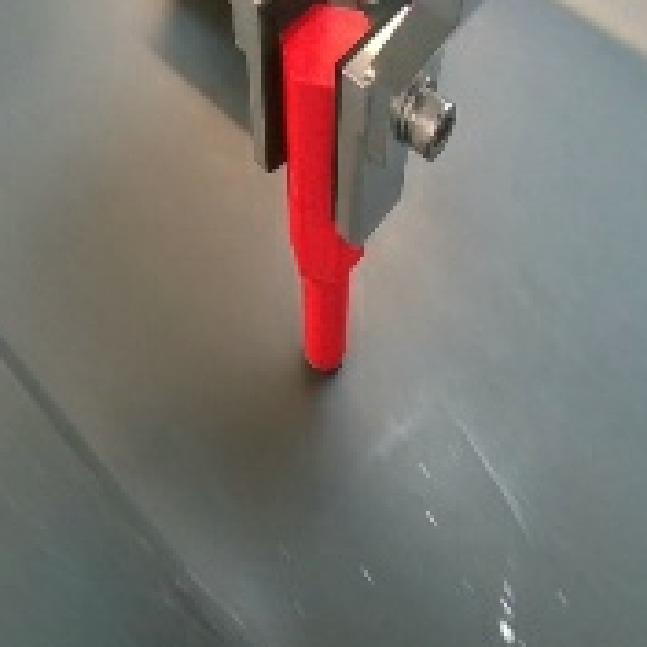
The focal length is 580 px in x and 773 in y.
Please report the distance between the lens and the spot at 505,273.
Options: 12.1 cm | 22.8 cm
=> 22.8 cm
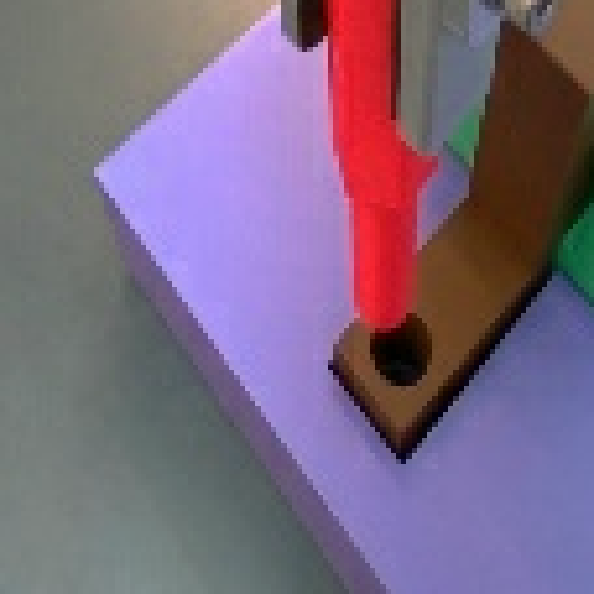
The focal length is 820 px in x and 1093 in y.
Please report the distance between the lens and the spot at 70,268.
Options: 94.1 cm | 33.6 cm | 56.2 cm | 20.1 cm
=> 33.6 cm
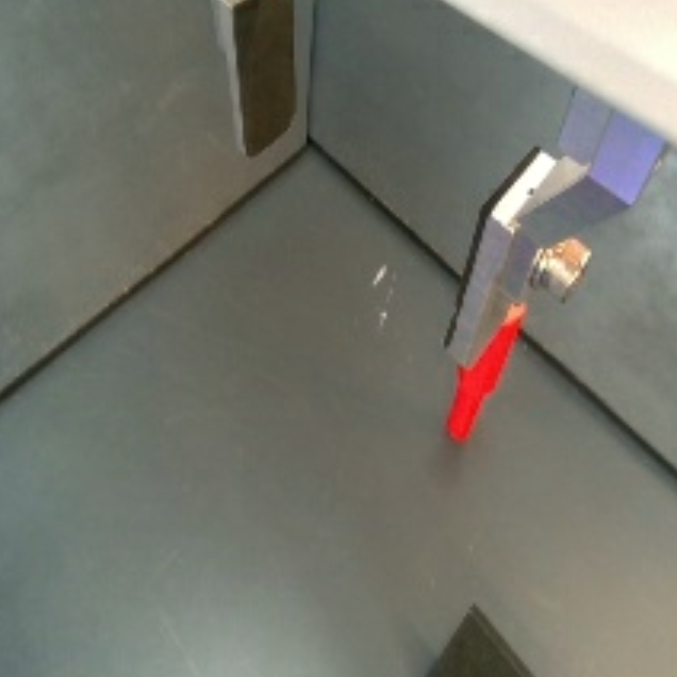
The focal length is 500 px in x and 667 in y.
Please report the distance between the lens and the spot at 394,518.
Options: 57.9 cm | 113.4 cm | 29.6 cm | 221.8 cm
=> 29.6 cm
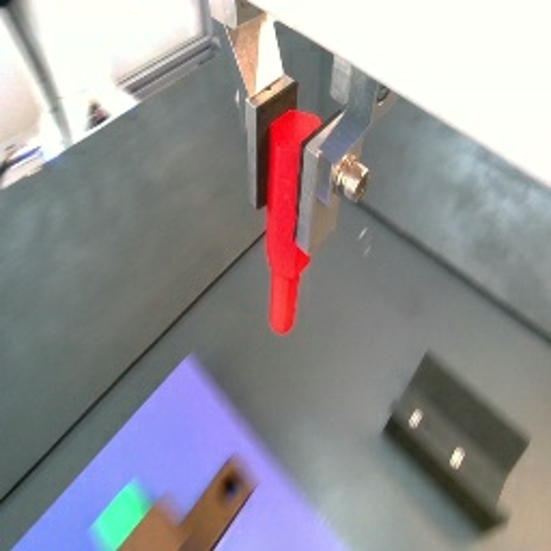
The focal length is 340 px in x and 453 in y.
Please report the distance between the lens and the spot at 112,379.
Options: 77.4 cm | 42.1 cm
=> 42.1 cm
